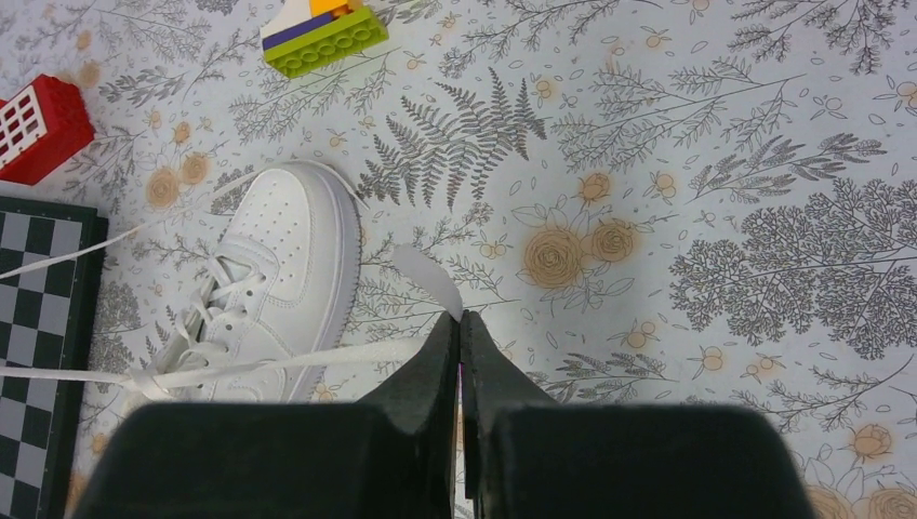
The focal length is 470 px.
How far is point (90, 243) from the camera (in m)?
0.433
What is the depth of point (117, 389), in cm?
43.7
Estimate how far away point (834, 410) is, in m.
0.276
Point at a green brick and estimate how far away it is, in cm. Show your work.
Position in the image: (355, 31)
Endpoints: (318, 28), (332, 61)
Size in the image = sqrt((332 - 318)^2 + (61 - 28)^2) = 36 px
Physical size: about 3.0 cm
Depth = focal length * physical size / size in the image = 470 * 3.0 / 36 = 39.2 cm
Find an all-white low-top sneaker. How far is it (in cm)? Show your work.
Position in the image: (268, 310)
Endpoints: (208, 275), (326, 348)
Size in the image = sqrt((326 - 208)^2 + (348 - 275)^2) = 139 px
Physical size: about 9.7 cm
Depth = focal length * physical size / size in the image = 470 * 9.7 / 139 = 32.8 cm
